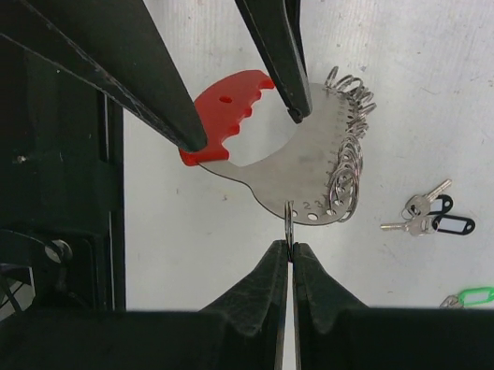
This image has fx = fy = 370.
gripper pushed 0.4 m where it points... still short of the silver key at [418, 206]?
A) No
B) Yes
A

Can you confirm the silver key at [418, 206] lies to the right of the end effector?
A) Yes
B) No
A

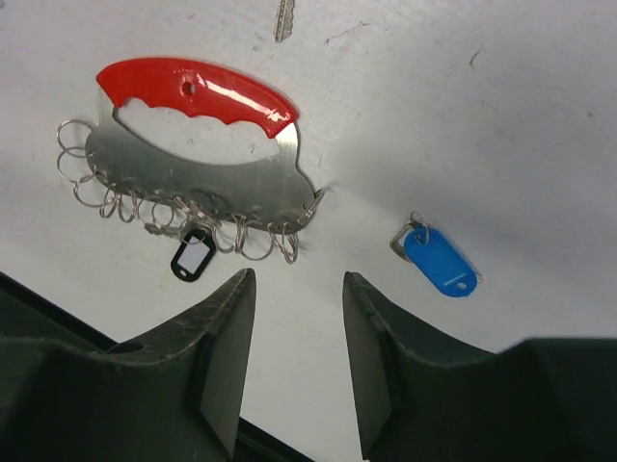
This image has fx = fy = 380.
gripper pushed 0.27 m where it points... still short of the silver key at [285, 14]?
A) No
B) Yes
A

